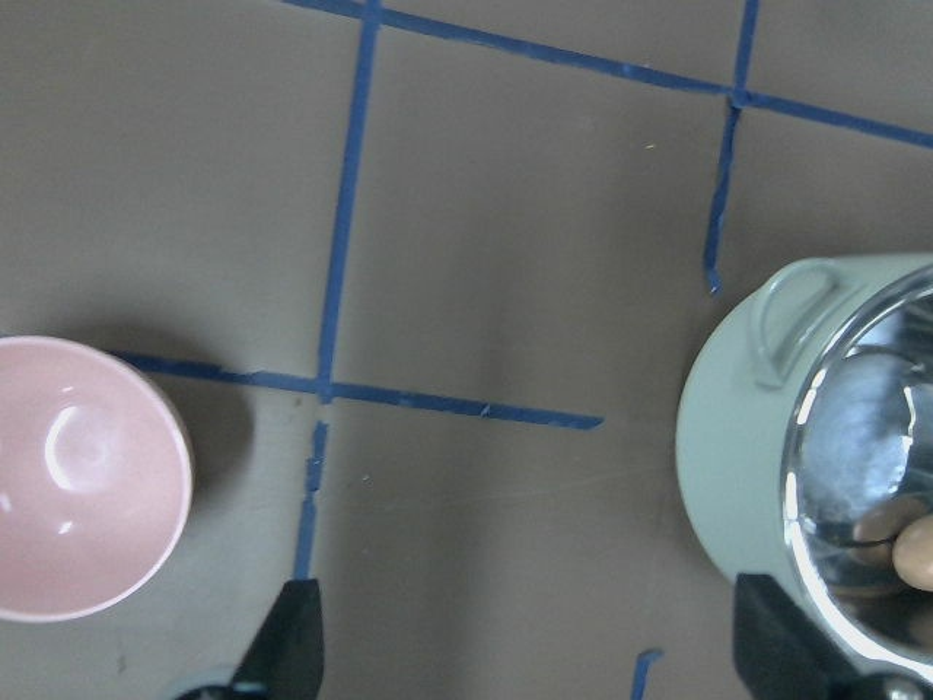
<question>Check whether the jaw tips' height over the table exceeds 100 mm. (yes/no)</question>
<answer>Yes</answer>
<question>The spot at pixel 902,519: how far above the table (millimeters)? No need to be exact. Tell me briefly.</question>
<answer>Measured up from the table, the spot at pixel 902,519 is at 33 mm.</answer>
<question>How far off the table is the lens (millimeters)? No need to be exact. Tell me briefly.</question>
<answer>The lens's height over the table is 474 mm.</answer>
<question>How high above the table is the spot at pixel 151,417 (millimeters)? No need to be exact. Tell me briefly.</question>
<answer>The spot at pixel 151,417 is 47 mm above the table.</answer>
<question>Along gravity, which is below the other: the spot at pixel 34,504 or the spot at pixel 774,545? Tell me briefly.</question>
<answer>The one that's lower is the spot at pixel 34,504.</answer>
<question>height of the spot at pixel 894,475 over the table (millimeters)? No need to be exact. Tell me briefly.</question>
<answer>Relative to the table, the height of the spot at pixel 894,475 is 29 mm.</answer>
